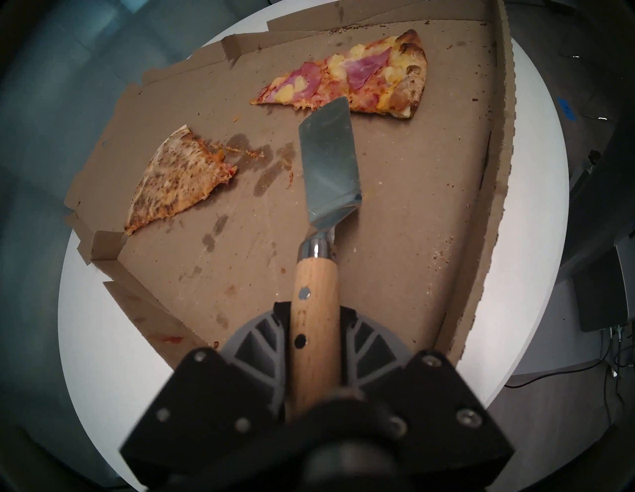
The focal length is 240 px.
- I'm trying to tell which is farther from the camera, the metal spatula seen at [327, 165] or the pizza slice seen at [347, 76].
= pizza slice
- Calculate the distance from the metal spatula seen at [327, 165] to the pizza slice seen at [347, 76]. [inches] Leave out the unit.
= 5.5
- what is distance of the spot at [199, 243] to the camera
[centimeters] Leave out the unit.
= 24.7
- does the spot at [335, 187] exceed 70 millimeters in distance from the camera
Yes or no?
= yes
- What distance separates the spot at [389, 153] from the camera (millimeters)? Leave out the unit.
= 189
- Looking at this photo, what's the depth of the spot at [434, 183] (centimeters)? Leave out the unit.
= 16.4
